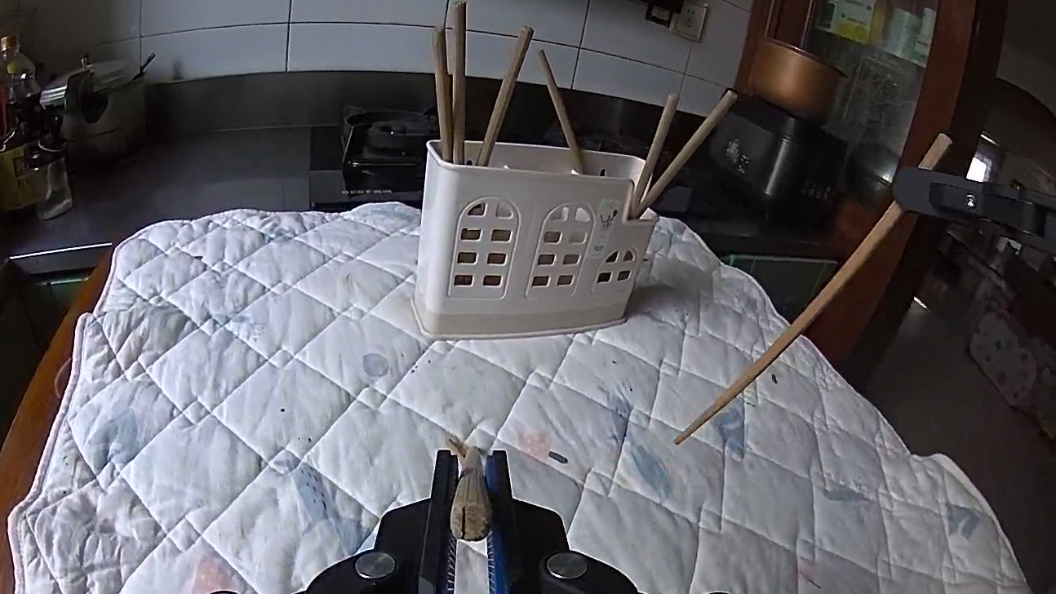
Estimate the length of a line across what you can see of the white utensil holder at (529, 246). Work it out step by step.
Real span ≈ 15.9 cm
Opposite edges: (529, 335), (543, 146)
Span in the image = √((543 − 529)² + (335 − 146)²) = 190 px
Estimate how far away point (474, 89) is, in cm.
102.2
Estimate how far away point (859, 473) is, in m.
0.327
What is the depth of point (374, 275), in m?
0.463
